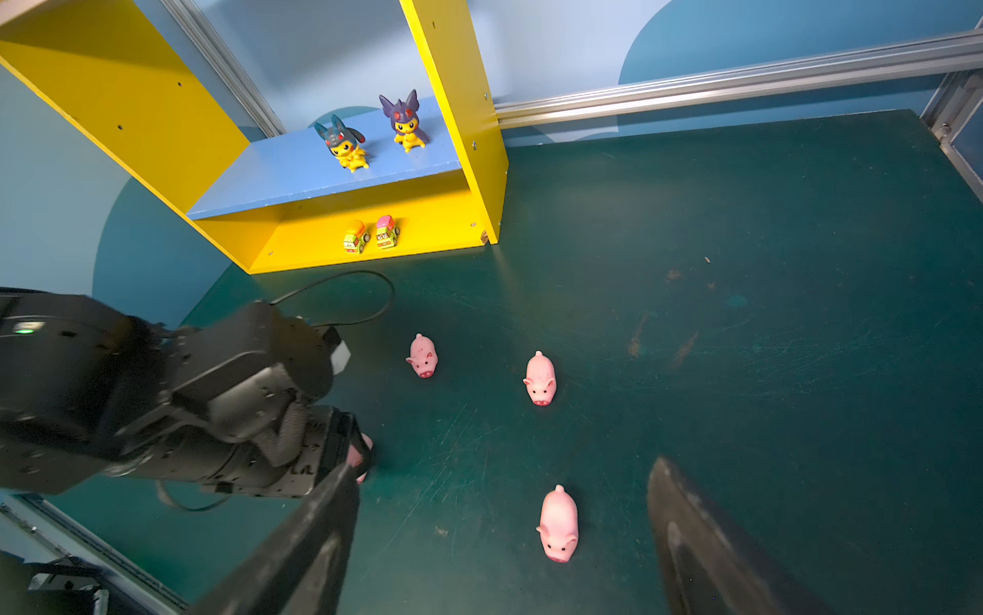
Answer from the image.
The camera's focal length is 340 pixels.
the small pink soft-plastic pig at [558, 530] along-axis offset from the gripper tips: 11.0 centimeters
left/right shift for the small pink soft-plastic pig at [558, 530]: Right 5.3 centimeters
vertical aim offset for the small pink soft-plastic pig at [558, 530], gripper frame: Down 20.7 centimeters
